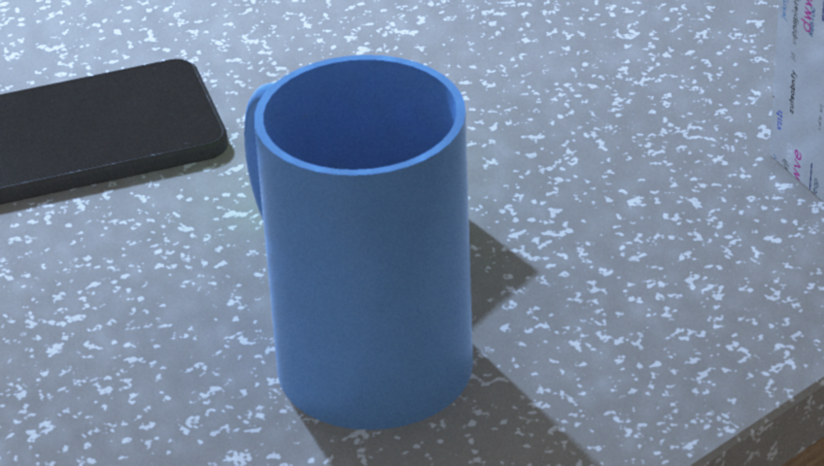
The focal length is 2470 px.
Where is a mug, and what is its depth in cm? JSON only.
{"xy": [365, 237], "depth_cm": 82.5}
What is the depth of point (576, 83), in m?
1.047
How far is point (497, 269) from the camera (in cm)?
94.8
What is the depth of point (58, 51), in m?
1.081
